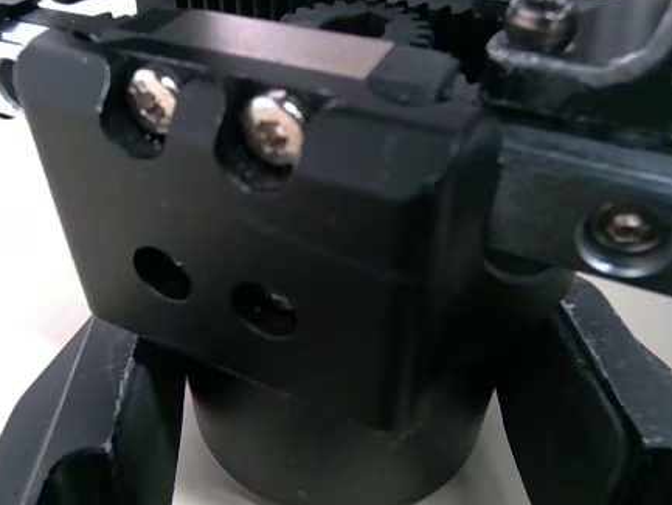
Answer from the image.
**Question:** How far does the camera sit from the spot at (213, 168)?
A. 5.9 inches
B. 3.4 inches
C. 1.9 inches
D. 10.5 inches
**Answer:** C

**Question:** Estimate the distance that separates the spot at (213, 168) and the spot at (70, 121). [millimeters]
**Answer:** 14 millimeters

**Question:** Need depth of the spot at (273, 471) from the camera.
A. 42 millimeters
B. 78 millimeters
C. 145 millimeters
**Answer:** B

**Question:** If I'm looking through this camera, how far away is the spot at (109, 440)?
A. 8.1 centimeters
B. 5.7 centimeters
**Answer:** B

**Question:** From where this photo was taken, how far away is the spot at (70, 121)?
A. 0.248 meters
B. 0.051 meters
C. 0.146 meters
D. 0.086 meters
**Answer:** B

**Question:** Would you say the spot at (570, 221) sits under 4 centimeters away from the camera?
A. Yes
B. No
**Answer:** B

